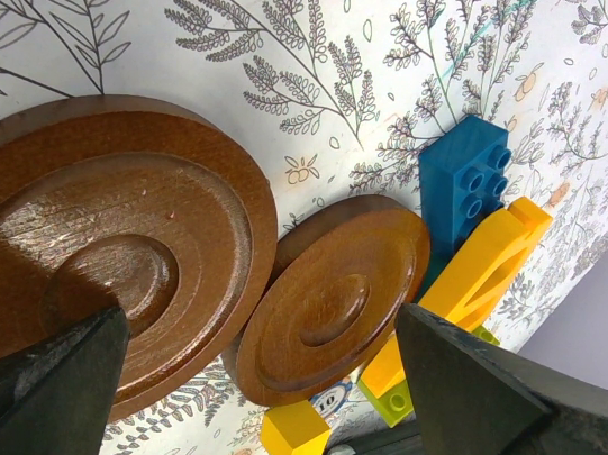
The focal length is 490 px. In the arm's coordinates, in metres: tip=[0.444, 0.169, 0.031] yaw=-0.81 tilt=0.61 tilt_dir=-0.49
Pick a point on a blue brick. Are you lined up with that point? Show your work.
Blue brick: pixel (464, 160)
Where the gripper would land if lowered straight down: (229, 281)
Gap right in the image ≈ 0.106 m
Gap up in the image ≈ 0.015 m
Image right, in the arm's axes = (cos(yaw), sin(yaw)) = (cos(-0.81), sin(-0.81)) = (0.689, -0.724)
Image up, in the arm's axes = (-sin(yaw), cos(yaw)) = (0.724, 0.689)
Move = gap right × image right + gap up × image up = 0.106 × (0.689, -0.724) + 0.015 × (0.724, 0.689) = (0.084, -0.066) m
Goal = tip + move = (0.444, 0.169) + (0.084, -0.066) = (0.528, 0.103) m
Distance to move = √(0.084² + (-0.066)²) = 0.107 m
Lined up (within 0.02 m)? 0.107 ≥ 0.02, so no
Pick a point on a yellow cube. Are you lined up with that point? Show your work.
Yellow cube: pixel (295, 429)
Where the gripper would land if lowered straight down: (229, 281)
Gap right in the image ≈ 0.030 m
Gap up in the image ≈ -0.115 m
Image right, in the arm's axes = (cos(yaw), sin(yaw)) = (cos(-0.81), sin(-0.81)) = (0.689, -0.724)
Image up, in the arm's axes = (-sin(yaw), cos(yaw)) = (0.724, 0.689)
Move = gap right × image right + gap up × image up = 0.030 × (0.689, -0.724) + (-0.115) × (0.724, 0.689) = (-0.063, -0.101) m
Goal = tip + move = (0.444, 0.169) + (-0.063, -0.101) = (0.381, 0.068) m
Distance to move = √((-0.063)² + (-0.101)²) = 0.119 m
Lined up (within 0.02 m)? 0.119 ≥ 0.02, so no
